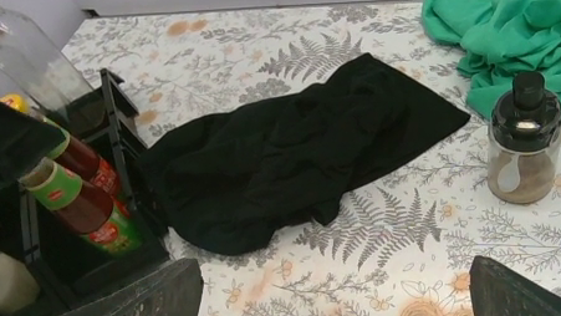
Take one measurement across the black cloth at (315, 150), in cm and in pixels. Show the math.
Actual size ≈ 35.8 cm
Edge pixels: (162, 209), (446, 100)
Size in pixels = √((446 − 162)² + (209 − 100)²) = 304 px
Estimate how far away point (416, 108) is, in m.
0.58
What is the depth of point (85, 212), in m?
0.48
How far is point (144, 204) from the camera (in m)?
0.54
